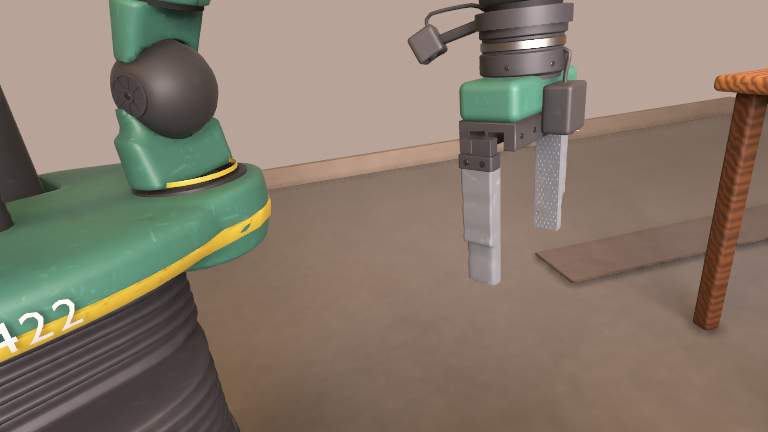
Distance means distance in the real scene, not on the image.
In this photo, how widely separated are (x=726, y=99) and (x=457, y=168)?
2.555 metres

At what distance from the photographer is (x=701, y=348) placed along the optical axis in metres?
1.199

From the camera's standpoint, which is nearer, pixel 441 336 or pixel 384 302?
pixel 441 336

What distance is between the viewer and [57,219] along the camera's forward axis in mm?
432

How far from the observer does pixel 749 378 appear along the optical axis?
1.087 m

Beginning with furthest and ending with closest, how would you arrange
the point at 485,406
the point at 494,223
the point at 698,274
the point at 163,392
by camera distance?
the point at 698,274
the point at 485,406
the point at 163,392
the point at 494,223

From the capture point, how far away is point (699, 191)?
2228mm

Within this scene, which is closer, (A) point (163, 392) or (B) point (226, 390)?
(A) point (163, 392)

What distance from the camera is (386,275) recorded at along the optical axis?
1.760 meters

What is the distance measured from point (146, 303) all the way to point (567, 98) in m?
0.465

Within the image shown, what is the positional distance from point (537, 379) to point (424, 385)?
303mm

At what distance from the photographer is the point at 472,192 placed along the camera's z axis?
12.58 inches

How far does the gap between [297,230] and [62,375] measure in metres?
1.894

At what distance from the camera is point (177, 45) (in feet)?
1.527

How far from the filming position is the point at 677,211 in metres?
2.034

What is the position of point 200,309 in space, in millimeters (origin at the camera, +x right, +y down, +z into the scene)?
(-710, 362, 1667)

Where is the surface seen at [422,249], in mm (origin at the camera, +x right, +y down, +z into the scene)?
(174, 151, 1944)

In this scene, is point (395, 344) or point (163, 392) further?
point (395, 344)

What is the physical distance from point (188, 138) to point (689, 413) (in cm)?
120.7

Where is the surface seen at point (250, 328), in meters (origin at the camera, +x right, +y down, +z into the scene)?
(-0.469, 0.395, 1.515)

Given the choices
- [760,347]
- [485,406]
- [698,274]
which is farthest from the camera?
[698,274]

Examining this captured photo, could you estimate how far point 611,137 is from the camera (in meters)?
3.421

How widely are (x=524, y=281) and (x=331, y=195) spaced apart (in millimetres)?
1520
